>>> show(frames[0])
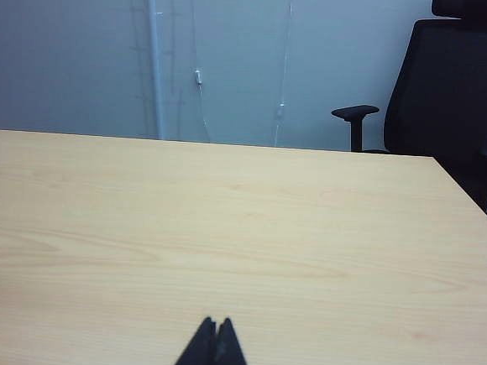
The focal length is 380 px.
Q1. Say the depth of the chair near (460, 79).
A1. approximately 1501 millimeters

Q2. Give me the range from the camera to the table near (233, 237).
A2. approximately 453 millimeters

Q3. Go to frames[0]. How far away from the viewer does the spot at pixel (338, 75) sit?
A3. approximately 1865 millimeters

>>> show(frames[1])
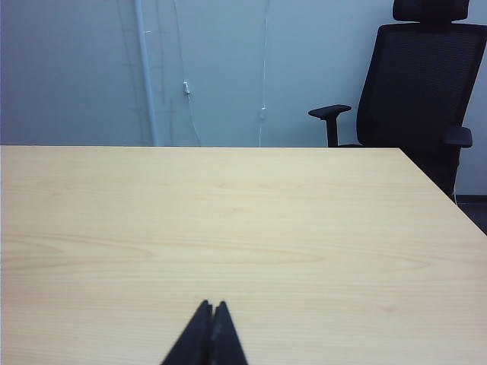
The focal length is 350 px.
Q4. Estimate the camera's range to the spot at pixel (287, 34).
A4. approximately 1794 millimeters

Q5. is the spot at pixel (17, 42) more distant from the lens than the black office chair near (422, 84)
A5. yes

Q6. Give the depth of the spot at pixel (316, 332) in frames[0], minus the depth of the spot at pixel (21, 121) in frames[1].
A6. -1763 millimeters

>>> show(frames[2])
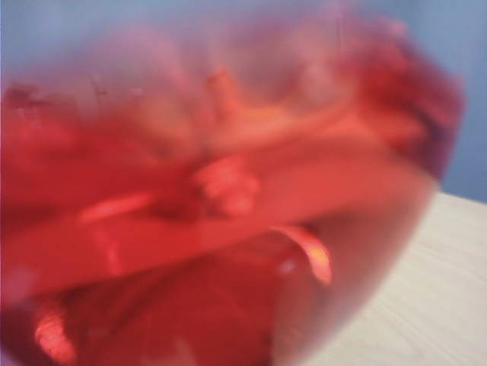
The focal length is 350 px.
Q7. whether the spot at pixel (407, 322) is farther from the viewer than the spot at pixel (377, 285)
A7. no

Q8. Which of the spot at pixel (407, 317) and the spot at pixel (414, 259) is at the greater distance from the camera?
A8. the spot at pixel (414, 259)

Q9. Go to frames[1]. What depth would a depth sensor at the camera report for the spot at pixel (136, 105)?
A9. approximately 2005 millimeters

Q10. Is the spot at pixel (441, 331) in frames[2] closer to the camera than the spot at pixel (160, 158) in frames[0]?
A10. yes

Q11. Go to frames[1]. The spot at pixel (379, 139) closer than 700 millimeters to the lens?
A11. no

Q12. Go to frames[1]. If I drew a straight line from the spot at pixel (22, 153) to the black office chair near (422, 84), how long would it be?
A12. approximately 1524 millimeters

